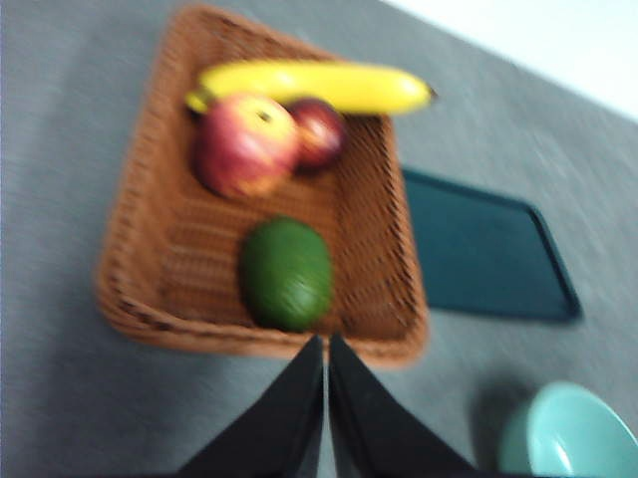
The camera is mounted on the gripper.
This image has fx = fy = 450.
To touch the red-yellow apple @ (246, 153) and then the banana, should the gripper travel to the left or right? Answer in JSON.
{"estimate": "right"}
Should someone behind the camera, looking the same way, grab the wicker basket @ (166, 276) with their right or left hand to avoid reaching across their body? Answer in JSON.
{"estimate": "left"}
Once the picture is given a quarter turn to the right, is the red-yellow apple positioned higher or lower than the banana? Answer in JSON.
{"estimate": "higher"}
